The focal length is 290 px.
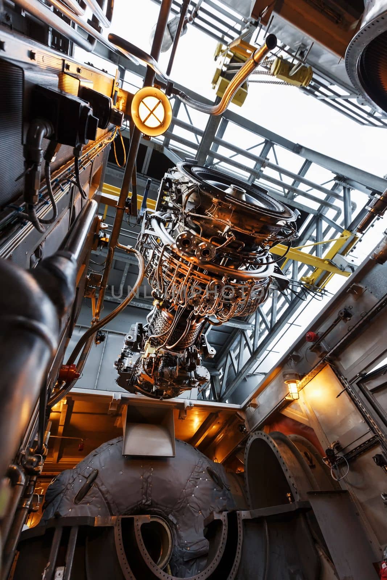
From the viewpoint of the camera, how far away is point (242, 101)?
4676 millimetres

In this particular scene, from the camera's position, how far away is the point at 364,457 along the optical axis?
3004 millimetres

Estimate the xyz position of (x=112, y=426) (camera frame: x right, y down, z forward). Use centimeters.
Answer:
(-154, 262, 547)

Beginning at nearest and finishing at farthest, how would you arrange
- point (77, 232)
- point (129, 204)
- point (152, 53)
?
point (77, 232) < point (152, 53) < point (129, 204)

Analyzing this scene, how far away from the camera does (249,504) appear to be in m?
3.59

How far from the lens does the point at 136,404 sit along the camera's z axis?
187 inches

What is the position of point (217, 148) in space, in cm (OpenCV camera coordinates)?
(53, -320, 646)

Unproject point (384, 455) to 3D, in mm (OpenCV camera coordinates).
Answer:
(1840, 1593, 2758)

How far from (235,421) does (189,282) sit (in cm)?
357

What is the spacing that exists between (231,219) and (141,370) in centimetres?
267

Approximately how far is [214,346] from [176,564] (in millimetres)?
6844

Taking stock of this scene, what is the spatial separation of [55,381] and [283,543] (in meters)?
2.73

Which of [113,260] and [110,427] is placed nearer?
[110,427]

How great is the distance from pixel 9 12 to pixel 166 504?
4.34m

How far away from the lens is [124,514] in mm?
3117

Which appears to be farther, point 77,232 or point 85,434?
point 85,434

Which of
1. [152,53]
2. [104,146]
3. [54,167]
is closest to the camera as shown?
[54,167]

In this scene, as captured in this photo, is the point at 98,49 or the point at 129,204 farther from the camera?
the point at 98,49

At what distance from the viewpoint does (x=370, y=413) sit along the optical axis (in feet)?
9.88

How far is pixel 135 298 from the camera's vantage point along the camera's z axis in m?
8.34

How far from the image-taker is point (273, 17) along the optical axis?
3.34m

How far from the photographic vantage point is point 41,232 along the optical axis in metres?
1.27

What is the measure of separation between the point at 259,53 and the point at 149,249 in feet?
6.77
